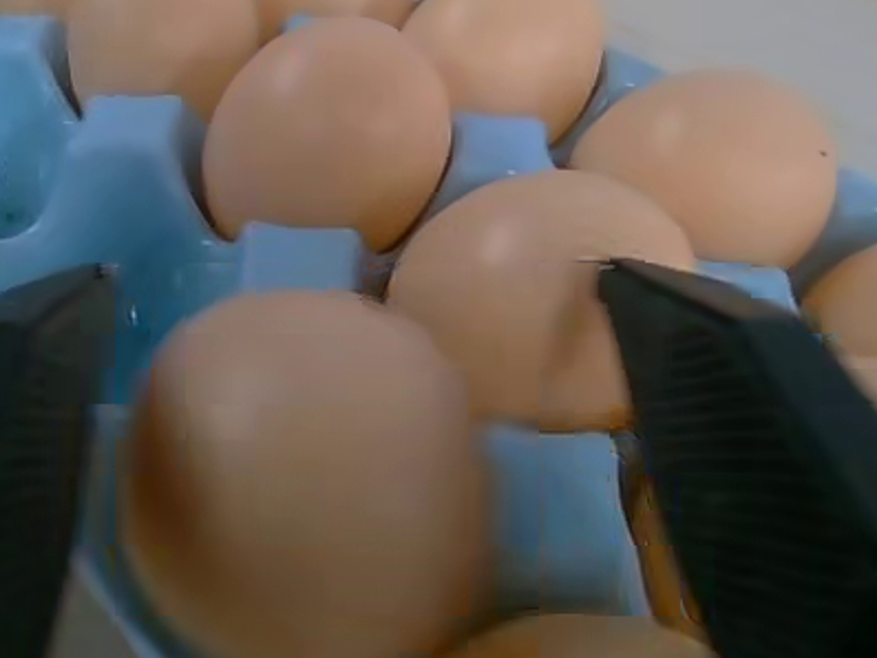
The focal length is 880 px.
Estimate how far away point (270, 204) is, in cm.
14.6
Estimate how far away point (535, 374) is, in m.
0.11
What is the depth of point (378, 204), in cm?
14.6
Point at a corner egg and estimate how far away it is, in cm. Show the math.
Position in the image: (162, 23)
Edge pixels: (72, 7), (255, 37)
Size in the image = √((255 - 72)² + (37 - 7)²) = 185 px
Real size ≈ 4.0 cm
Distance from the camera = focal length × real size / size in the image = 880 × 4.0 / 185 = 19.0 cm
